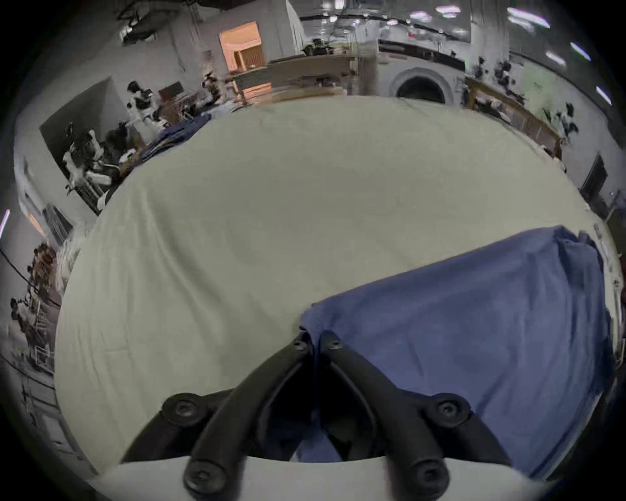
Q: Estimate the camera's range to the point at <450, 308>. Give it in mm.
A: Approximately 109 mm
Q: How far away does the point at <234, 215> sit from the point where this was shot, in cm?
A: Approximately 19.4 cm
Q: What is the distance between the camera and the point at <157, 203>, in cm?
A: Approximately 24.3 cm
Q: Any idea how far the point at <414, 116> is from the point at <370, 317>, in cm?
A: Approximately 50.5 cm
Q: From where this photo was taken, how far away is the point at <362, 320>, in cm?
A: Approximately 11.5 cm
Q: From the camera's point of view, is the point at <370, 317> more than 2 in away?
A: Yes
